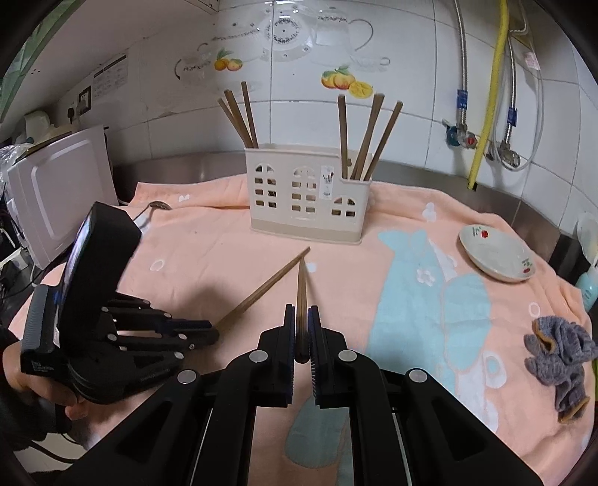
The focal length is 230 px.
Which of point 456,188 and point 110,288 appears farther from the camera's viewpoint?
point 456,188

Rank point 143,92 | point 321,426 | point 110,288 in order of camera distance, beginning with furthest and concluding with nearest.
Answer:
point 143,92 > point 321,426 > point 110,288

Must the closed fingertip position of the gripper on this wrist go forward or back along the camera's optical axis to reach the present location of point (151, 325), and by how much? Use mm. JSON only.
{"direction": "forward", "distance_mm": 41}

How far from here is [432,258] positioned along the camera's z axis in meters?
0.34

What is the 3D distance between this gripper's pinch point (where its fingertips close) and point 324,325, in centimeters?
11.6

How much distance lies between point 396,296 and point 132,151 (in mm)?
698

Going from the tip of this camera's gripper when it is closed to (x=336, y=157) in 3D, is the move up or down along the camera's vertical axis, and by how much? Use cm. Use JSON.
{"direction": "up", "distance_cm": 16.7}

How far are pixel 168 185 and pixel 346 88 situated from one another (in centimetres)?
45.6

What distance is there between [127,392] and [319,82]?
505mm

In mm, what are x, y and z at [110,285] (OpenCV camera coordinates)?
(-97, 16, 89)

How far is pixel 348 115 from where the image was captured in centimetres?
38.1

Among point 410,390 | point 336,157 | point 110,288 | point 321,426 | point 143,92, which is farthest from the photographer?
point 143,92

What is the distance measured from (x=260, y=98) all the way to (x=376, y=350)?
470 millimetres

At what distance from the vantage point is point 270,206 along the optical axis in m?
0.36

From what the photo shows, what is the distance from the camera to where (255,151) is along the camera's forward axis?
311 millimetres

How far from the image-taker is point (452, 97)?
307 millimetres

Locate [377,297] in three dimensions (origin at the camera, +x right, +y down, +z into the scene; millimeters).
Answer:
(98, 53, 272)

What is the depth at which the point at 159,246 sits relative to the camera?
0.34 m

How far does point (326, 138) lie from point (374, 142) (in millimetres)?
98

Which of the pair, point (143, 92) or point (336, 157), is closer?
point (336, 157)

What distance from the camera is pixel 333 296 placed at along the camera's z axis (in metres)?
0.27

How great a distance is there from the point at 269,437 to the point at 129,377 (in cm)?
11.5

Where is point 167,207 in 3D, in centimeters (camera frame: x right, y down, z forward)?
(-27.4, -9.8, 42.2)

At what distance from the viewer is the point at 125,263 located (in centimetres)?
9.3

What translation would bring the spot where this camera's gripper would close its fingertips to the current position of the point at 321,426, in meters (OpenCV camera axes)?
(0.017, 0.102, 0.018)

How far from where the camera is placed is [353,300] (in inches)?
10.55

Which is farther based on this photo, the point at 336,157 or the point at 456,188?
the point at 456,188
